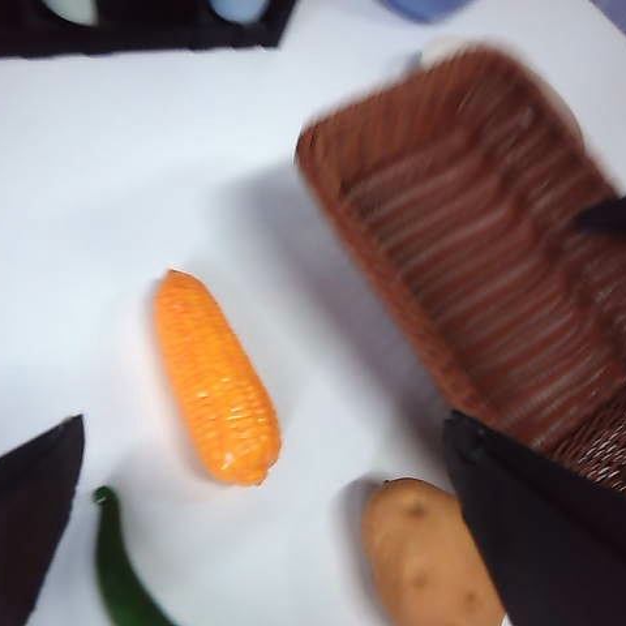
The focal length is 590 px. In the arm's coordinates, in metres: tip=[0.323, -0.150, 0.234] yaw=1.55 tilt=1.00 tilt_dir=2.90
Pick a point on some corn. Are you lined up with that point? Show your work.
Corn: at (223, 401)
Going straight down, the gripper lands at: (143, 586)
Gap right in the image ~ 0.028 m
Gap up in the image ~ 0.086 m
Image right, in the arm's axes = (cos(yaw), sin(yaw)) = (cos(1.55), sin(1.55)) = (0.021, 1.000)
Image up, in the arm's axes = (-sin(yaw), cos(yaw)) = (-1.000, 0.021)
Move = gap right * image right + gap up * image up = 0.028 * (0.021, 1.000) + 0.086 * (-1.000, 0.021) = (-0.085, 0.030) m
New position = tip + move = (0.323, -0.150) + (-0.085, 0.030) = (0.238, -0.120) m
Distance to move = sqrt((-0.085)**2 + 0.030**2) = 0.090 m
Lined up (within 0.02 m)? 0.090 >= 0.02, so no
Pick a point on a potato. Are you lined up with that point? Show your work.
Potato: at (429, 570)
Going straight down, the gripper lands at: (143, 586)
Gap right in the image ~ 0.132 m
Gap up in the image ~ 0.009 m
Image right, in the arm's axes = (cos(yaw), sin(yaw)) = (cos(1.55), sin(1.55)) = (0.021, 1.000)
Image up, in the arm's axes = (-sin(yaw), cos(yaw)) = (-1.000, 0.021)
Move = gap right * image right + gap up * image up = 0.132 * (0.021, 1.000) + 0.009 * (-1.000, 0.021) = (-0.006, 0.132) m
New position = tip + move = (0.323, -0.150) + (-0.006, 0.132) = (0.317, -0.018) m
Distance to move = sqrt((-0.006)**2 + 0.132**2) = 0.132 m
Lined up (within 0.02 m)? 0.132 >= 0.02, so no
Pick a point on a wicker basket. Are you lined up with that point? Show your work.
Wicker basket: at (453, 179)
Going straight down, the gripper lands at: (143, 586)
Gap right in the image ~ 0.186 m
Gap up in the image ~ 0.275 m
Image right, in the arm's axes = (cos(yaw), sin(yaw)) = (cos(1.55), sin(1.55)) = (0.021, 1.000)
Image up, in the arm's axes = (-sin(yaw), cos(yaw)) = (-1.000, 0.021)
Move = gap right * image right + gap up * image up = 0.186 * (0.021, 1.000) + 0.275 * (-1.000, 0.021) = (-0.271, 0.192) m
New position = tip + move = (0.323, -0.150) + (-0.271, 0.192) = (0.052, 0.042) m
Distance to move = sqrt((-0.271)**2 + 0.192**2) = 0.332 m
Lined up (within 0.02 m)? 0.332 >= 0.02, so no
